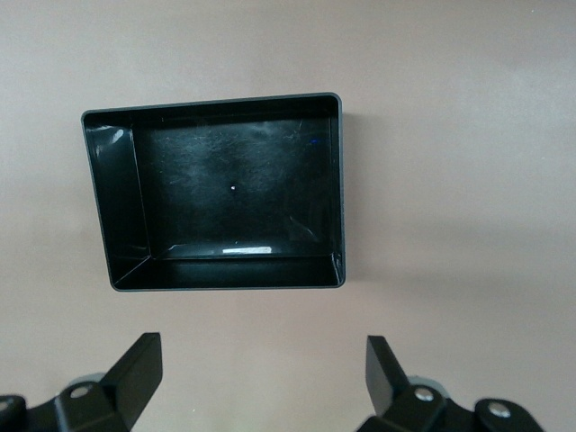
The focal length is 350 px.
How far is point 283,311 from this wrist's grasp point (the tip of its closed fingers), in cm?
42.0

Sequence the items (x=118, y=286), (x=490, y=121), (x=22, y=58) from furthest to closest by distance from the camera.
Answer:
(x=22, y=58) → (x=490, y=121) → (x=118, y=286)

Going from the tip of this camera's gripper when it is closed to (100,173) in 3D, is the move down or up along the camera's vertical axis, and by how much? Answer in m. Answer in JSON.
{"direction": "up", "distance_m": 0.117}

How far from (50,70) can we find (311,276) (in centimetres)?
49.6

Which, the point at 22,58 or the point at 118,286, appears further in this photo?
the point at 22,58

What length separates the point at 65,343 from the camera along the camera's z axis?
24.48 inches

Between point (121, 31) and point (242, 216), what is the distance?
12.62 inches

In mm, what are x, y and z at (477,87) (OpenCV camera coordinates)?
(258, -179, 477)

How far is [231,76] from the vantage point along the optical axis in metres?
0.502

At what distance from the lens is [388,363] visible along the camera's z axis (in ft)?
0.403

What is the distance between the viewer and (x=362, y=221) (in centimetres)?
53.1

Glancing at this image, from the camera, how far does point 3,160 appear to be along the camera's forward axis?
55.8 cm

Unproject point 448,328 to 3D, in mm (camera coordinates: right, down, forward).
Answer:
(254, 177, 554)

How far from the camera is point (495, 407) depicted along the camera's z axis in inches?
3.79

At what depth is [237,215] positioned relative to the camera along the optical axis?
54.3 cm

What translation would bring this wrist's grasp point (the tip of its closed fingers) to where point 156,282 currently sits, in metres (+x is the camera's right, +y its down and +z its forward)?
(-0.168, 0.027, 0.300)

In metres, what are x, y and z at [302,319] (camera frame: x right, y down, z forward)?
(0.021, 0.167, 0.573)

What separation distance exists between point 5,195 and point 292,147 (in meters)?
0.481

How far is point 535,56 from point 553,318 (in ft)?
1.277

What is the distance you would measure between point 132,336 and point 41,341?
0.578 feet

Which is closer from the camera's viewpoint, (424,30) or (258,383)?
(424,30)

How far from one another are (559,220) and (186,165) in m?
0.559

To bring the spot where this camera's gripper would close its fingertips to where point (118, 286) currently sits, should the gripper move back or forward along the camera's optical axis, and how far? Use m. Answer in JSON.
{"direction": "forward", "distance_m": 0.288}

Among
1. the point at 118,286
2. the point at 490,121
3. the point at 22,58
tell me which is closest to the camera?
the point at 118,286

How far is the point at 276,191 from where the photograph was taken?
1.738 feet

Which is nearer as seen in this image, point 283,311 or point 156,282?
point 156,282

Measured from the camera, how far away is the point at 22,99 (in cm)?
53.4
